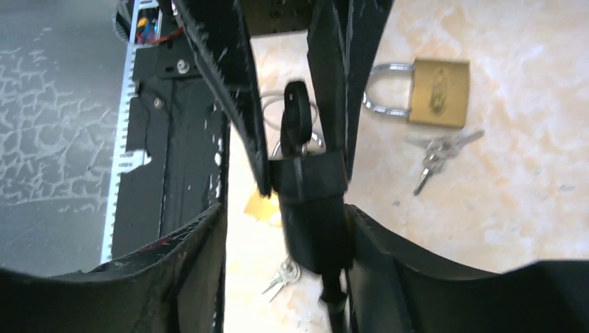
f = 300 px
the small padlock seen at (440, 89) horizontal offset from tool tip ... 14.2 cm to the right
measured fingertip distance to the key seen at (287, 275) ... 15.3 cm
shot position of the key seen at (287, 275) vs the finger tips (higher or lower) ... lower
